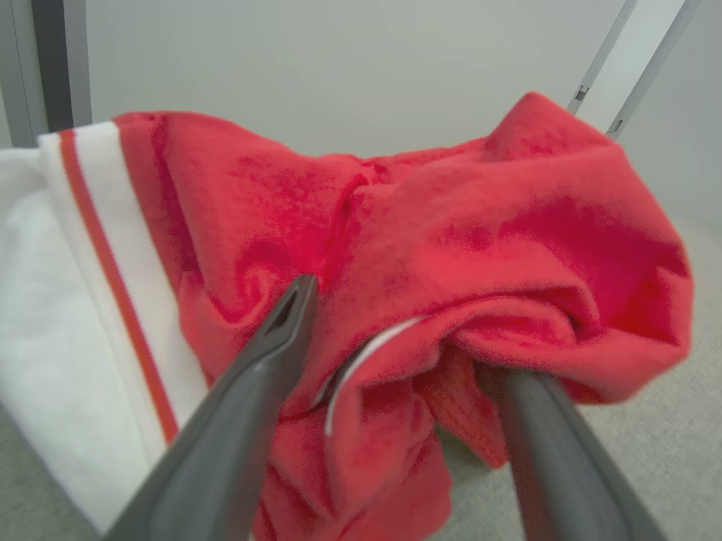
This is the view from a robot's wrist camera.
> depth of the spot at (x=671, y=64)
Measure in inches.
28.5 inches
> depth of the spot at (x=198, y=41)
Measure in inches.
16.6 inches
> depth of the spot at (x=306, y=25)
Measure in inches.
18.6 inches
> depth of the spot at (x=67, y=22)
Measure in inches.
13.9 inches
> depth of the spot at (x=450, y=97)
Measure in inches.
27.3 inches
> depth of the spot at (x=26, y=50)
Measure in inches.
13.8 inches
